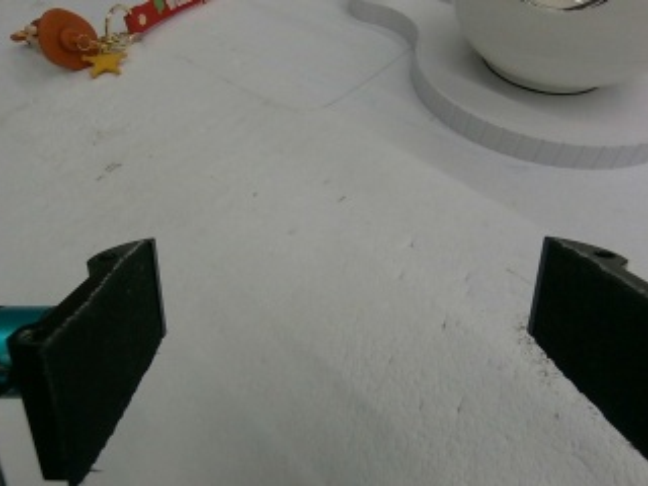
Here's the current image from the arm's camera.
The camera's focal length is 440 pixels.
Taking depth into account, the spot at (414, 195) and the spot at (379, 347) are 86 mm apart.
Behind the spot at (414, 195), at a greater camera distance, sits the spot at (329, 47), by 94 mm.
The spot at (527, 252) lies at roughly 201 mm from the camera.
The depth of the spot at (379, 347) is 170 mm.
Measured point to point, the spot at (329, 47) and the spot at (436, 100) are 100 mm apart.
The spot at (248, 286) appears at a camera distance of 186 mm.
In this image, the depth of the spot at (55, 422) is roughly 60 mm.
The camera's distance to the spot at (436, 100) comes out to 264 mm.
